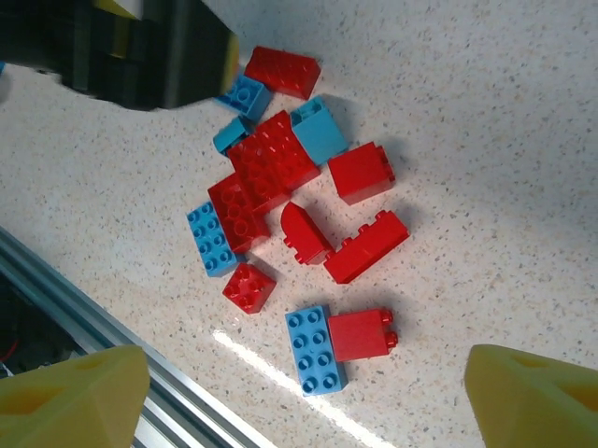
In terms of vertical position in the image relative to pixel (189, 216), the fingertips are further down.
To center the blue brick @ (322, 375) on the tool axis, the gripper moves 1 inch right and 6 inches down.
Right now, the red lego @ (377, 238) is 7 inches from the gripper tips.
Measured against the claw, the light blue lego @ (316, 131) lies right.
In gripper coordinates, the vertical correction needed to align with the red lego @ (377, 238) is 2 inches down.
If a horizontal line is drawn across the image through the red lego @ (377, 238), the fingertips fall below it.
